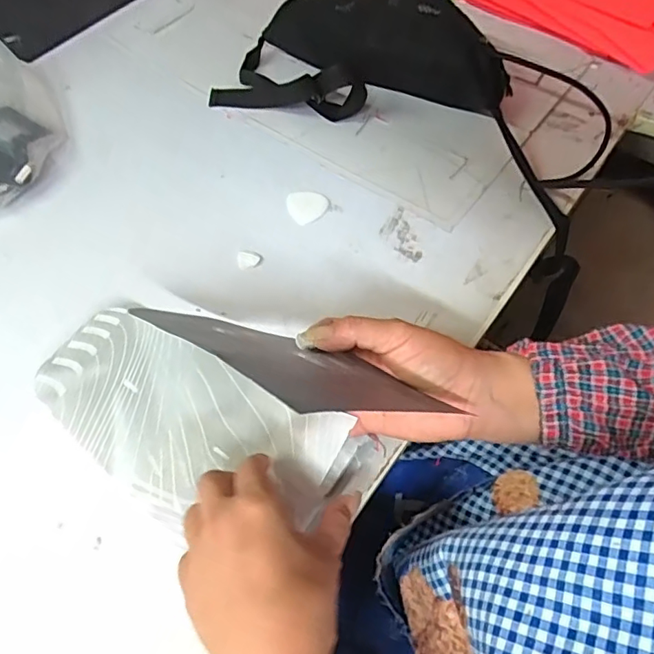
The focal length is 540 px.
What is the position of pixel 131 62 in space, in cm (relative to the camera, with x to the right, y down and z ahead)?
(-24.4, -33.0, 66.8)

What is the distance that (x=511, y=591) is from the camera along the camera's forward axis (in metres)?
0.27

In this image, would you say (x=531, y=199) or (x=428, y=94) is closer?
(x=531, y=199)

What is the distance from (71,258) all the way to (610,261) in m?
1.03

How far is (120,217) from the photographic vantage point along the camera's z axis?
0.53m

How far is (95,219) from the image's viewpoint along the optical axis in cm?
53.3

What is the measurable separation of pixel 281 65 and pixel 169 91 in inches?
5.55

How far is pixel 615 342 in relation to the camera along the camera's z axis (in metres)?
0.36

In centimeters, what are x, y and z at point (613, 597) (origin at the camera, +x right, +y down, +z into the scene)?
(12.3, 11.6, 22.9)

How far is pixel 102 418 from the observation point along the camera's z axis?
0.41 metres

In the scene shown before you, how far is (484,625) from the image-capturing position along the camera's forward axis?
0.877 ft

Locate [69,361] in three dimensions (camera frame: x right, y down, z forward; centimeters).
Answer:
(-20.9, 2.8, 43.4)

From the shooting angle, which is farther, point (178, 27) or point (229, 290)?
point (178, 27)

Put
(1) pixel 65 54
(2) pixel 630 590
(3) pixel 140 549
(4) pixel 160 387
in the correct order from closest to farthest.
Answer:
(2) pixel 630 590, (3) pixel 140 549, (4) pixel 160 387, (1) pixel 65 54

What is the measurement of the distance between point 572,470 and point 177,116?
54.5 centimetres

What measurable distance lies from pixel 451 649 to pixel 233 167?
47.6 cm

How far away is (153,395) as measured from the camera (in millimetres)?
416

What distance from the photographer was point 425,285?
49.1cm

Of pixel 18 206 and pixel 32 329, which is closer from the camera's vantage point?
pixel 32 329

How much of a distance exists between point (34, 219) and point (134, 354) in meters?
0.22

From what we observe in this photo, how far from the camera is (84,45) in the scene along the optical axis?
0.70m

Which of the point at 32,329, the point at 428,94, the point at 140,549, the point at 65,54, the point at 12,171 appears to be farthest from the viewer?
the point at 65,54

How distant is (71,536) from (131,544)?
0.05 meters
